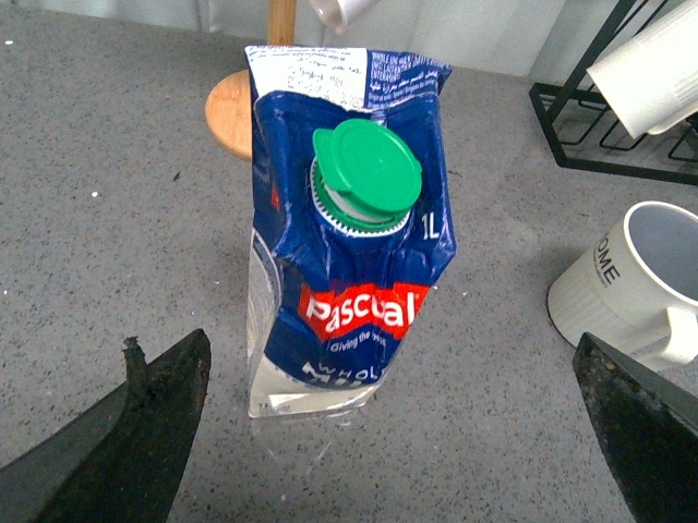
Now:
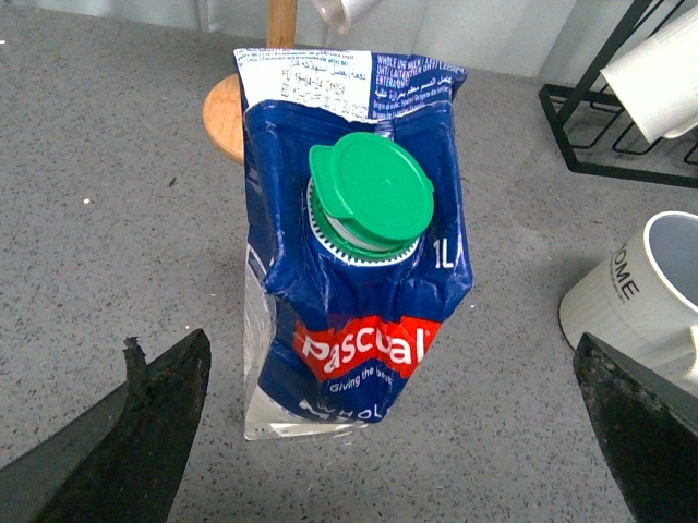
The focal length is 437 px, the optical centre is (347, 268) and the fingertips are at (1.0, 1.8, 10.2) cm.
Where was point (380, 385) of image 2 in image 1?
[375, 348]
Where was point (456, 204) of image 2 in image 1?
[441, 182]
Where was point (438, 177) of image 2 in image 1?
[426, 159]
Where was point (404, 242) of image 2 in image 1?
[396, 214]
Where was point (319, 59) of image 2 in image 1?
[320, 55]
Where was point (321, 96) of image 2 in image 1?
[322, 88]
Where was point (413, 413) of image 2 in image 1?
[408, 393]
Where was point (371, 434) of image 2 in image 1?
[368, 412]
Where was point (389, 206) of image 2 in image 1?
[383, 182]
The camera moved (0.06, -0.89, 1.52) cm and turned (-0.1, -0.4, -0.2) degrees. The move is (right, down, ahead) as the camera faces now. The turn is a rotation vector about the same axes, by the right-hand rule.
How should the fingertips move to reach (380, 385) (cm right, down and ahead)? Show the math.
Match in image 1: (375, 348)
Lens distortion: small
Corrected for the turn = (375, 348) rotated by (0.1, 0.4, 0.2) degrees = (378, 347)
Disparity in y = 347 - 385 = -38 px
Pixels from centre = 347 - 268 = 79 px
Depth = (focal length × move down - pixels from centre × move ahead) / disparity = (437 × (-0.89) - 79 × 1.52) / (-38) = (-388.93 - 120.08) / (-38) = -509.01 / (-38) = 13.4 cm
Right of the camera = (x - centre x) × depth / focal length = (380 - 347) × 13.4 / 437 = 1.0 cm
Down from the camera = (y - centre y) × depth / focal length = (385 - 268) × 13.4 / 437 = 3.6 cm
From the fingertips = (right, down, depth) - fingertips = (1.0, 3.6, 13.4) - (1.0, 1.8, 10.2) = (0.0, 1.8, 3.2) cm
Between the fingers? no
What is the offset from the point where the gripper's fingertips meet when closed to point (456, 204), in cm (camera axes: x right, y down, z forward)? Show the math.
Match in image 1: (441, 182)
Lens distortion: small
Corrected for the turn = (441, 182) rotated by (0.1, 0.4, 0.2) degrees = (445, 181)
Disparity in y = 181 - 204 = -23 px
Pixels from centre = 181 - 268 = -87 px
Depth = (focal length × move down - pixels from centre × move ahead) / disparity = (437 × (-0.89) - (-87) × 1.52) / (-23) = (-388.93 - (-132.24)) / (-23) = -256.69 / (-23) = 11.2 cm
Right of the camera = (x - centre x) × depth / focal length = (456 - 347) × 11.2 / 437 = 2.8 cm
Down from the camera = (y - centre y) × depth / focal length = (204 - 268) × 11.2 / 437 = -1.6 cm
From the fingertips = (right, down, depth) - fingertips = (2.8, -1.6, 11.2) - (1.0, 1.8, 10.2) = (1.8, -3.4, 1.0) cm
Between the fingers? no
